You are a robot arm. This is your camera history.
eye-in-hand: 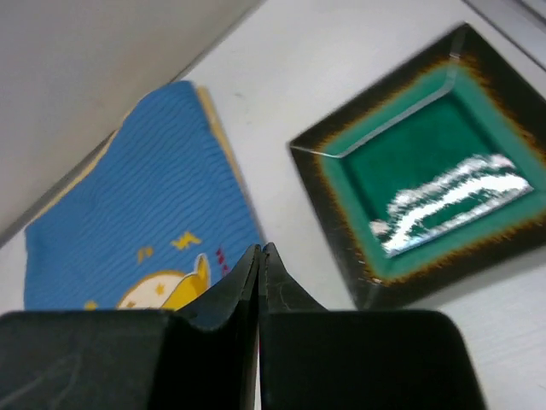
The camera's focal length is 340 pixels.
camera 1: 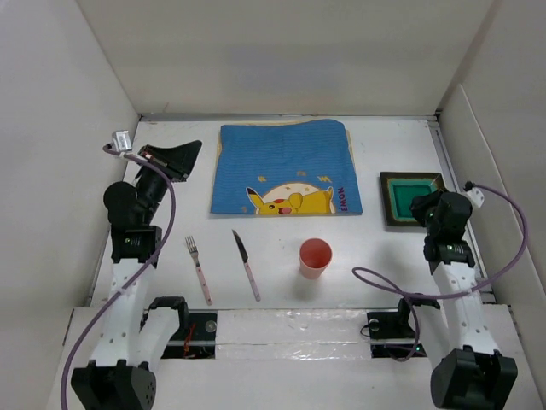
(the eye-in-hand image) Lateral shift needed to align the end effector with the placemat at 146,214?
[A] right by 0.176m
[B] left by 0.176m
B
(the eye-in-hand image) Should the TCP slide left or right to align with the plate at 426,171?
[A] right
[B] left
A
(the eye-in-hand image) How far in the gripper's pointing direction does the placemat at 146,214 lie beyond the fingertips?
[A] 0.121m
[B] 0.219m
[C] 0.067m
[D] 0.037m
B
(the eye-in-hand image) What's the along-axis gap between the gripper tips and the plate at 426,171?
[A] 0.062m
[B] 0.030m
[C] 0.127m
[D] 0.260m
C
